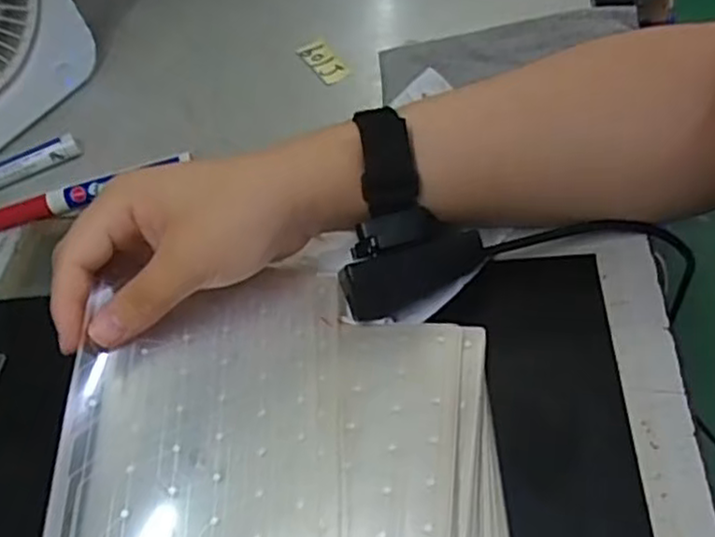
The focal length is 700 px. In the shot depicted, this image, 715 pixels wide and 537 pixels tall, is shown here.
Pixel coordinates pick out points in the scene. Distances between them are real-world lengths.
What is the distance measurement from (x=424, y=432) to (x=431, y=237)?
0.096 meters

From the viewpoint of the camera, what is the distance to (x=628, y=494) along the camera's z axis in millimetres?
280

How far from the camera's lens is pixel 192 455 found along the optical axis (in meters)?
0.307

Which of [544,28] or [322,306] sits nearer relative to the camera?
[322,306]

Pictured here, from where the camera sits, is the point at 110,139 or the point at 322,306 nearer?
the point at 322,306

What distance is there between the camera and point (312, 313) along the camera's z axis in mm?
349

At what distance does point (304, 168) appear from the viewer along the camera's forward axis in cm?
33.1

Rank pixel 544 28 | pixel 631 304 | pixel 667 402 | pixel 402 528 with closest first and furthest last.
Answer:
pixel 402 528 < pixel 667 402 < pixel 631 304 < pixel 544 28

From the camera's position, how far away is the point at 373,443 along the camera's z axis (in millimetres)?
301

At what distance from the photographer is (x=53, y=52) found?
52.6cm

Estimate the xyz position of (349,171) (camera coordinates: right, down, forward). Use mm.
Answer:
(-4, -46, 330)

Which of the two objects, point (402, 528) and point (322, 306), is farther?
point (322, 306)

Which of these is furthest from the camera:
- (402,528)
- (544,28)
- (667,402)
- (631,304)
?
(544,28)

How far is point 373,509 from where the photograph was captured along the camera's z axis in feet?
0.926

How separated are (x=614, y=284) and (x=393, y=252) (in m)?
0.113

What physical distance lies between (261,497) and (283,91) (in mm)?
320

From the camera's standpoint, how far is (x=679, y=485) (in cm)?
28.3

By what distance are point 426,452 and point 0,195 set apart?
371 mm

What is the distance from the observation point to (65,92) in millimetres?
539

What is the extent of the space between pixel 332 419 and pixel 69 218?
25.6 cm

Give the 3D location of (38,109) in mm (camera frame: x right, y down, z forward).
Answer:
(-243, -121, 526)

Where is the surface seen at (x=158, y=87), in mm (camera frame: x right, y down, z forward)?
(-155, -141, 541)

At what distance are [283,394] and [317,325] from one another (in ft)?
0.133
